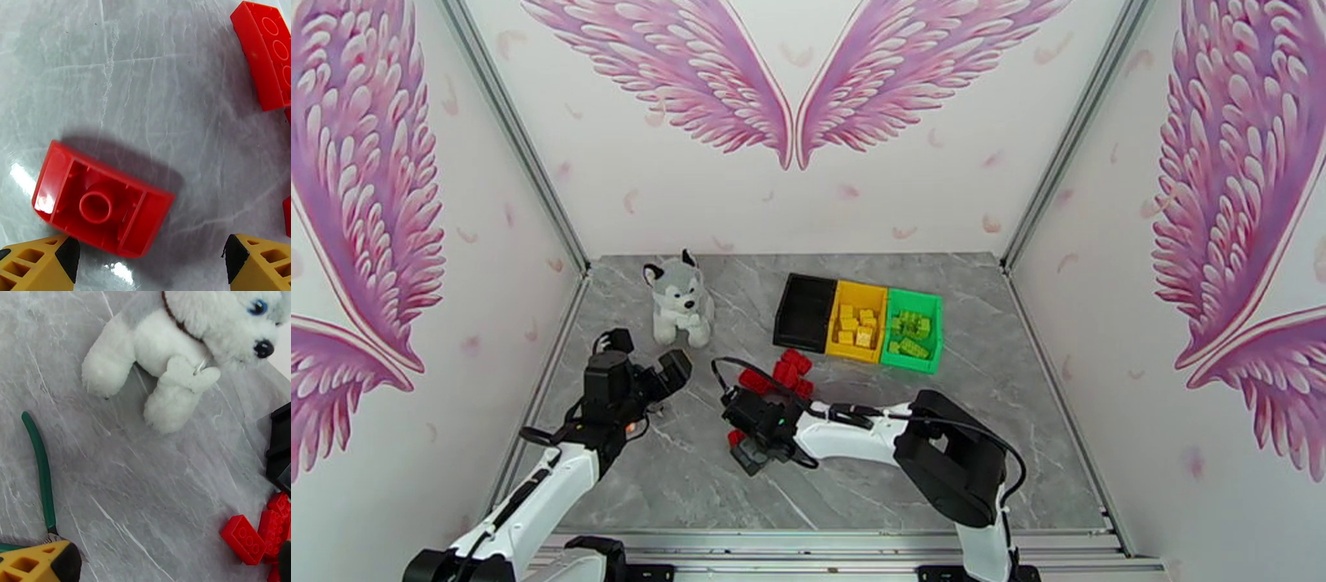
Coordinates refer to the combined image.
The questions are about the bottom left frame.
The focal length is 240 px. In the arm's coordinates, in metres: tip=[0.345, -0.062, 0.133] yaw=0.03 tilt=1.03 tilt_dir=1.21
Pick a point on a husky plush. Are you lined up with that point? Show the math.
Husky plush: pixel (198, 333)
Spot straight below the gripper: (104, 545)
Offset right in the image ≈ 0.013 m
Offset up in the image ≈ 0.145 m
Image right, in the arm's axes = (cos(yaw), sin(yaw)) = (cos(0.03), sin(0.03)) = (1.000, 0.030)
Image up, in the arm's axes = (-sin(yaw), cos(yaw)) = (-0.030, 1.000)
Move = offset right * image right + offset up * image up = 0.013 * (1.000, 0.030) + 0.145 * (-0.030, 1.000) = (0.009, 0.145) m
Target = tip + move = (0.345, -0.062) + (0.009, 0.145) = (0.354, 0.083) m
Distance to move = sqrt(0.009^2 + 0.145^2) = 0.145 m
Lined up (within 0.02 m)? 0.145 >= 0.02, so no
